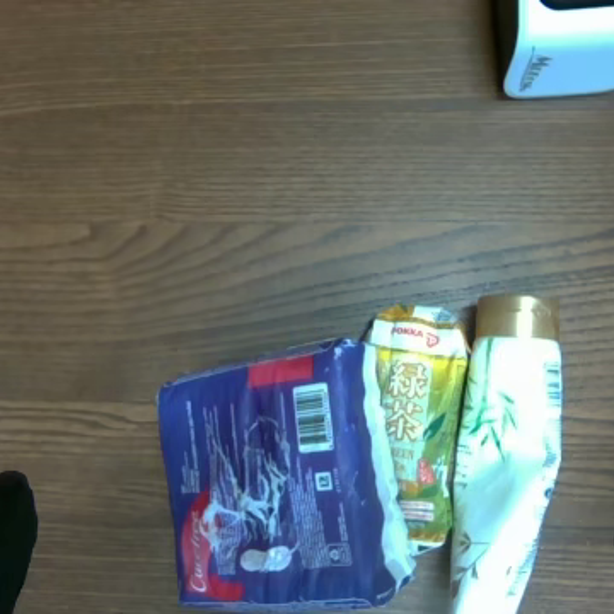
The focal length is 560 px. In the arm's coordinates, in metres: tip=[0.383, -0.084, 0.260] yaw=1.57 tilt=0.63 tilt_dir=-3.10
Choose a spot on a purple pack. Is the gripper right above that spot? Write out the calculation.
Purple pack: at (289, 521)
Where the gripper would land: (324, 440)
Error right in the picture ≈ -0.017 m
Error up in the picture ≈ -0.039 m
Picture right, in the arm's axes = (cos(yaw), sin(yaw)) = (cos(1.57), sin(1.57)) = (0.001, 1.000)
Picture up, in the arm's axes = (-sin(yaw), cos(yaw)) = (-1.000, 0.001)
Move = error right · picture right + error up · picture up = -0.017 · (0.001, 1.000) + (-0.039) · (-1.000, 0.001) = (0.039, -0.017) m
New position = tip + move = (0.383, -0.084) + (0.039, -0.017) = (0.422, -0.101) m
Distance to move = √(0.039² + (-0.017)²) = 0.043 m
Lined up (within 0.02 m)? 0.043 ≥ 0.02, so no
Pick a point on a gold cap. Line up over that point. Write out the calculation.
Gold cap: at (512, 314)
Where the gripper would land: (324, 440)
Error right in the picture ≈ 0.107 m
Error up in the picture ≈ 0.069 m
Picture right, in the arm's axes = (cos(yaw), sin(yaw)) = (cos(1.57), sin(1.57)) = (0.001, 1.000)
Picture up, in the arm's axes = (-sin(yaw), cos(yaw)) = (-1.000, 0.001)
Move = error right · picture right + error up · picture up = 0.107 · (0.001, 1.000) + 0.069 · (-1.000, 0.001) = (-0.069, 0.107) m
New position = tip + move = (0.383, -0.084) + (-0.069, 0.107) = (0.314, 0.023) m
Distance to move = √((-0.069)² + 0.107²) = 0.127 m
Already lined up (within 0.02 m)? 0.127 ≥ 0.02, so no
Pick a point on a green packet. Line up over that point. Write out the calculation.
Green packet: at (418, 333)
Where the gripper would land: (324, 440)
Error right in the picture ≈ 0.055 m
Error up in the picture ≈ 0.059 m
Picture right, in the arm's axes = (cos(yaw), sin(yaw)) = (cos(1.57), sin(1.57)) = (0.001, 1.000)
Picture up, in the arm's axes = (-sin(yaw), cos(yaw)) = (-1.000, 0.001)
Move = error right · picture right + error up · picture up = 0.055 · (0.001, 1.000) + 0.059 · (-1.000, 0.001) = (-0.059, 0.055) m
New position = tip + move = (0.383, -0.084) + (-0.059, 0.055) = (0.324, -0.029) m
Distance to move = √((-0.059)² + 0.055²) = 0.081 m
Already lined up (within 0.02 m)? 0.081 ≥ 0.02, so no
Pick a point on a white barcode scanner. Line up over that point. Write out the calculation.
White barcode scanner: at (577, 43)
Where the gripper would land: (324, 440)
Error right in the picture ≈ 0.151 m
Error up in the picture ≈ 0.233 m
Picture right, in the arm's axes = (cos(yaw), sin(yaw)) = (cos(1.57), sin(1.57)) = (0.001, 1.000)
Picture up, in the arm's axes = (-sin(yaw), cos(yaw)) = (-1.000, 0.001)
Move = error right · picture right + error up · picture up = 0.151 · (0.001, 1.000) + 0.233 · (-1.000, 0.001) = (-0.233, 0.151) m
New position = tip + move = (0.383, -0.084) + (-0.233, 0.151) = (0.150, 0.067) m
Distance to move = √((-0.233)² + 0.151²) = 0.278 m
Already lined up (within 0.02 m)? 0.278 ≥ 0.02, so no
